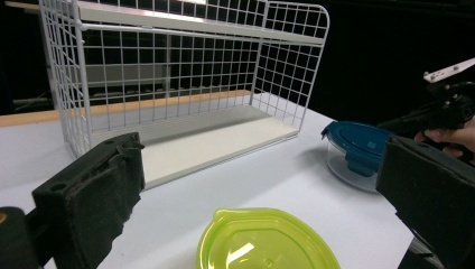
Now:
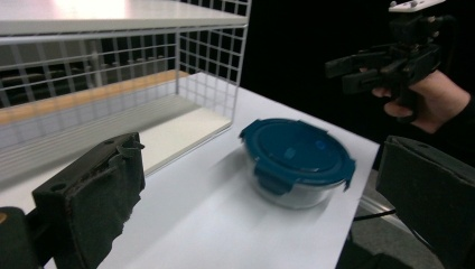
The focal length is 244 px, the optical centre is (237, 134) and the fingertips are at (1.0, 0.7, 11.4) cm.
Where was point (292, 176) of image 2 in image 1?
[377, 159]
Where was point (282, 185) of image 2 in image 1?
[370, 165]
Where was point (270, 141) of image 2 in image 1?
[352, 135]
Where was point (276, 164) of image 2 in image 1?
[361, 150]
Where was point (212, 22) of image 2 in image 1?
[293, 39]
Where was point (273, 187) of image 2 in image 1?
[361, 169]
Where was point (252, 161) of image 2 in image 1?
[340, 148]
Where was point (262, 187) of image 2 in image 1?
[348, 171]
